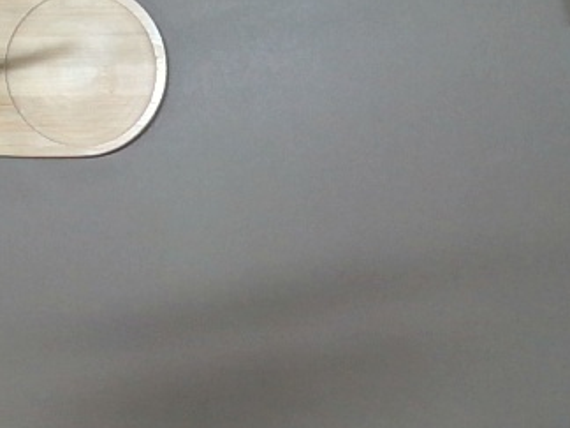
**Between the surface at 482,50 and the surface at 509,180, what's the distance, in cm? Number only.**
10.4

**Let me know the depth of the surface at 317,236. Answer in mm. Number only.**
551

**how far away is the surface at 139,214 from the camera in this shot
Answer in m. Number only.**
0.540

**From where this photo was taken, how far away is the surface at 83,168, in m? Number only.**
0.533

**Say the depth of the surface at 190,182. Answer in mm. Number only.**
540

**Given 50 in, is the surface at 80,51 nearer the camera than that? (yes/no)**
Yes.

